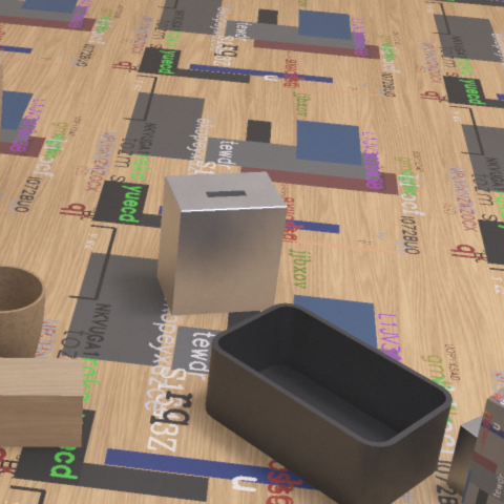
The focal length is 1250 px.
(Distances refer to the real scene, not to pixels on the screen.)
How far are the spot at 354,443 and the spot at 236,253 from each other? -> ~19.2 cm
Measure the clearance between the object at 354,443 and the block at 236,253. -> ~6.2 cm
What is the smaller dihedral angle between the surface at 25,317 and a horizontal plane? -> ~89°
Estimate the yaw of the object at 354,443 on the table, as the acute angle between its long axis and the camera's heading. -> ~51°
